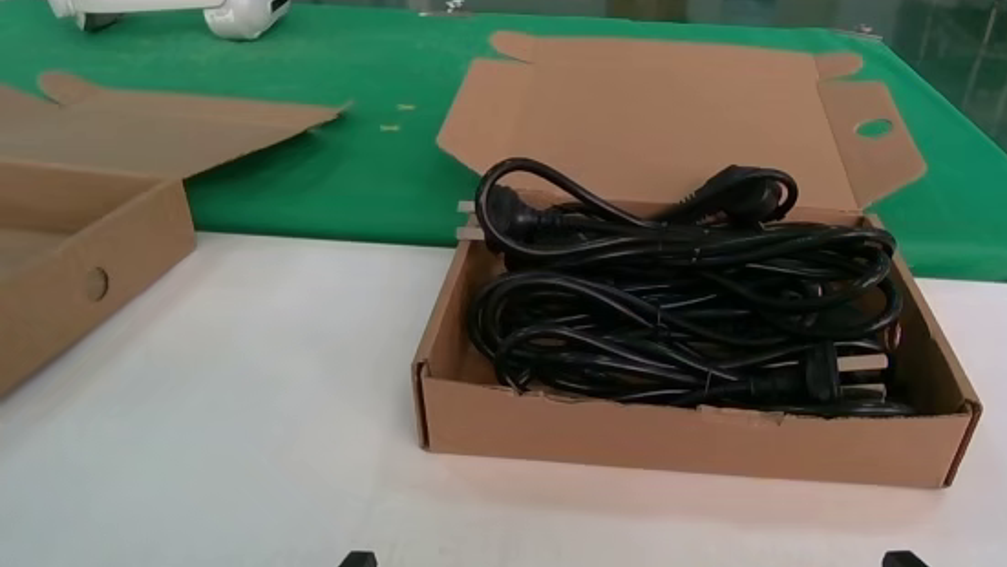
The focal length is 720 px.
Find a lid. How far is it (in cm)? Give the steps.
Pixel: (635, 116)
Endpoints: (450, 111), (909, 136)
Span in the image = √((909 - 450)² + (136 - 111)²) = 460 px
Real span ≈ 32.0 cm
Depth = focal length × real span / span in the image = 720 × 32.0 / 460 = 50.1 cm
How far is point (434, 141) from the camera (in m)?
0.605
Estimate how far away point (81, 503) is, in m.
0.301
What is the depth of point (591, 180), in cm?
46.7
